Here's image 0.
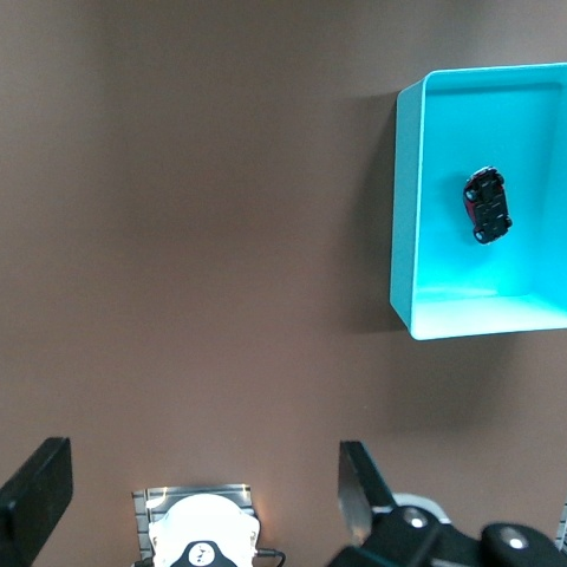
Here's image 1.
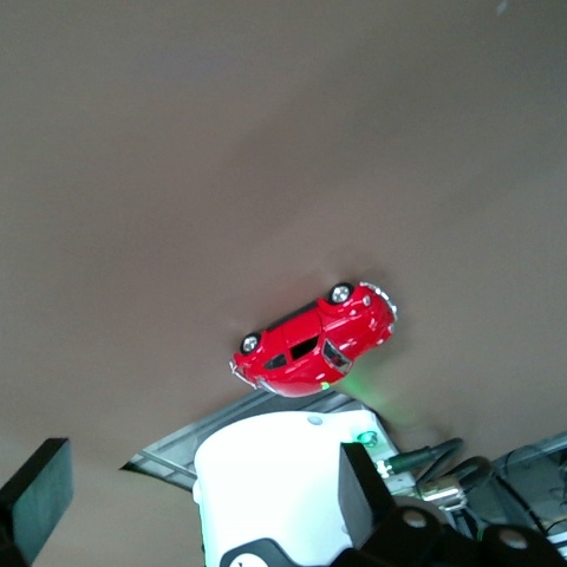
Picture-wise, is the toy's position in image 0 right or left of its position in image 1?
Right.
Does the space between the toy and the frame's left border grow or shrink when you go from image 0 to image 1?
Shrink.
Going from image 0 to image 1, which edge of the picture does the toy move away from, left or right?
Right.
